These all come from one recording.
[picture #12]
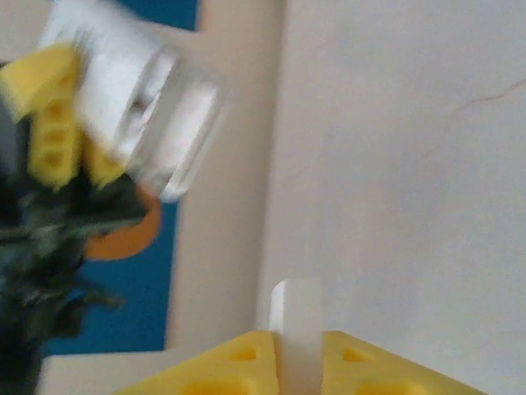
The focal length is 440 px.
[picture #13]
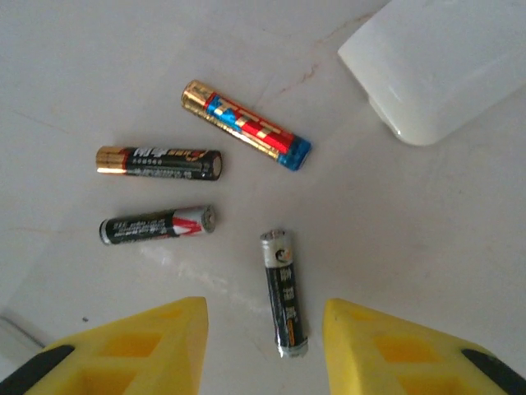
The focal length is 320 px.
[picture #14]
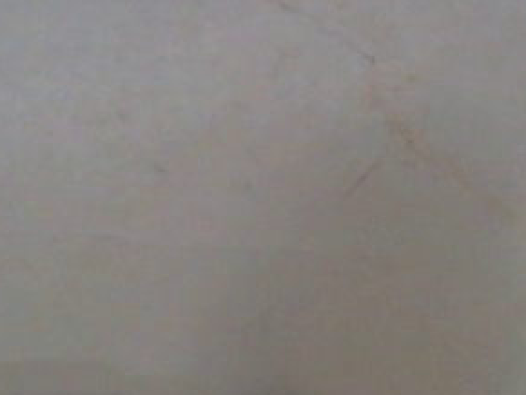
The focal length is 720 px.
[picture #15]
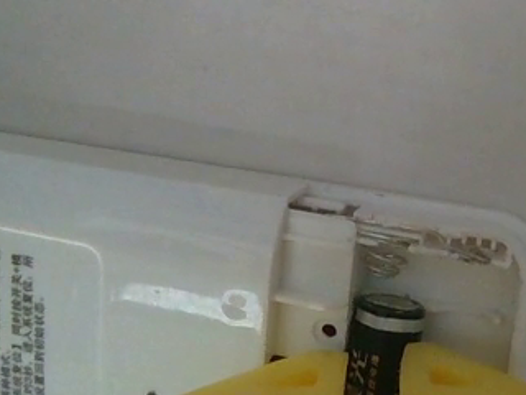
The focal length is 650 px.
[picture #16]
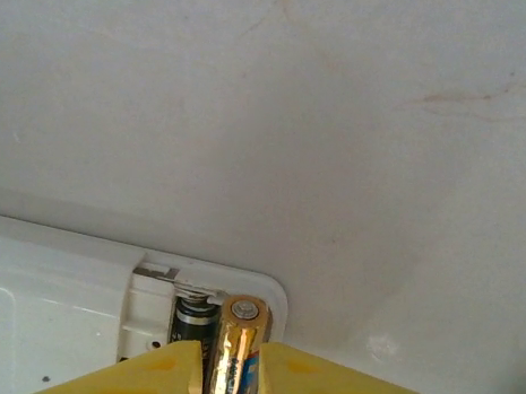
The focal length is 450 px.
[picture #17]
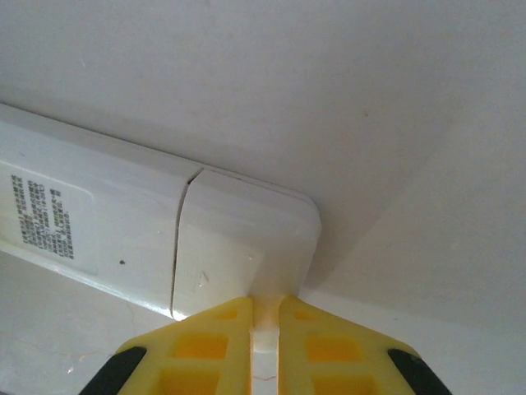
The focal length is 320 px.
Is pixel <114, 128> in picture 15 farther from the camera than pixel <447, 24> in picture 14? Yes.
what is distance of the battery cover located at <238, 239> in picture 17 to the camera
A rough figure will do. ~83 mm.
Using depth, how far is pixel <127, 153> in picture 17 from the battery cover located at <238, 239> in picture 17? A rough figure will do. ~40 mm.
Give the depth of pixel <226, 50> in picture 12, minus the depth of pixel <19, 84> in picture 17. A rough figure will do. 650 mm.
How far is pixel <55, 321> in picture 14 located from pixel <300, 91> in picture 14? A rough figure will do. ~47 mm.
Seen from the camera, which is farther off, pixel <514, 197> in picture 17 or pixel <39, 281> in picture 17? Pixel <39, 281> in picture 17.
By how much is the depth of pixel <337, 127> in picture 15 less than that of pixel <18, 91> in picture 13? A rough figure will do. 26 mm.
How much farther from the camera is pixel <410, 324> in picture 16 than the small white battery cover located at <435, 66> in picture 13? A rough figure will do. 28 mm.
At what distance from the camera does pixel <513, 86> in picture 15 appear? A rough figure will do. ~86 mm.
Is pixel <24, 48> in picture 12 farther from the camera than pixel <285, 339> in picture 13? Yes.
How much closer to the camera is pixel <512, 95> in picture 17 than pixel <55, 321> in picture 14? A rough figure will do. 34 mm.
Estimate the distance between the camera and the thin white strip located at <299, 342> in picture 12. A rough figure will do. ~83 mm.
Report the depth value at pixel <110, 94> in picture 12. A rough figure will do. ~195 mm.
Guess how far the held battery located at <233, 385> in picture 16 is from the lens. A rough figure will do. ~101 mm.
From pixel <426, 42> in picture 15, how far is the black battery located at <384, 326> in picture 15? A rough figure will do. ~40 mm.
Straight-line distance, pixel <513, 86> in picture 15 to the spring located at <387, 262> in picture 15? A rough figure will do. ~31 mm.
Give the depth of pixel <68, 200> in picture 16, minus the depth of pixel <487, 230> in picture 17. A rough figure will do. 32 mm.
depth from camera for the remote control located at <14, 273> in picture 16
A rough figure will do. ~97 mm.
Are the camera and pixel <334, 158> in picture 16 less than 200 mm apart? Yes.
